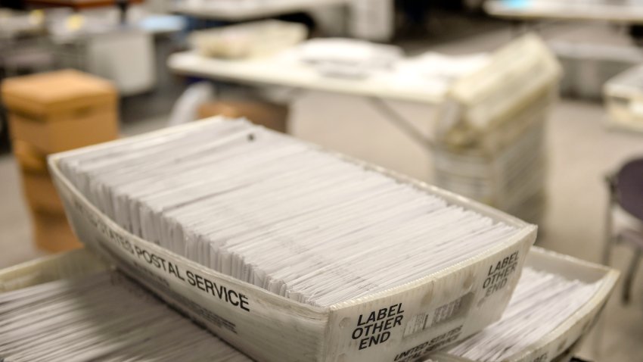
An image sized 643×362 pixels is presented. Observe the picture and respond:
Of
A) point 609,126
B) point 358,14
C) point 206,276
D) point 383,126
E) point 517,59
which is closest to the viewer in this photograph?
point 206,276

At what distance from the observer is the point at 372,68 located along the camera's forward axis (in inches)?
126

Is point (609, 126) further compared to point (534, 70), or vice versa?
point (534, 70)

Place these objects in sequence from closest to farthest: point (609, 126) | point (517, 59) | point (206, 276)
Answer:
1. point (206, 276)
2. point (609, 126)
3. point (517, 59)

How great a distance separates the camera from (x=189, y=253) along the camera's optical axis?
34.5 inches

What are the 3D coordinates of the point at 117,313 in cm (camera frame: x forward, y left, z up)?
(96, 29, -19)

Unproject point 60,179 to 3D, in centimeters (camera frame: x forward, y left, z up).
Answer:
(106, 42, 0)

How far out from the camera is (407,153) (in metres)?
4.53

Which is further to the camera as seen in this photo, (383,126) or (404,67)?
(383,126)

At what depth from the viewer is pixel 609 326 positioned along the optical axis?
251 centimetres

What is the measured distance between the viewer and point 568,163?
13.8ft

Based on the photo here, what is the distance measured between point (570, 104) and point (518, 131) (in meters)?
3.01

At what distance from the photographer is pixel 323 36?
8.24 m

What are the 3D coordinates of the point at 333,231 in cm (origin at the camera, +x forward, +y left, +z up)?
(88, -2, -7)

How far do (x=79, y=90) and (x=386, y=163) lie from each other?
2045mm

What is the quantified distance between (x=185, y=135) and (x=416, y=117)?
424cm

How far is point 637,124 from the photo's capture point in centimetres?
237

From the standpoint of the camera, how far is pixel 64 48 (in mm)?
5215

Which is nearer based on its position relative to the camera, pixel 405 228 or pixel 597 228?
pixel 405 228

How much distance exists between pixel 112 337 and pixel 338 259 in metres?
0.34

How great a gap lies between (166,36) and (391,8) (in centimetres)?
275

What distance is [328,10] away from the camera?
8273 millimetres

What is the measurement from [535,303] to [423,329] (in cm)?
30
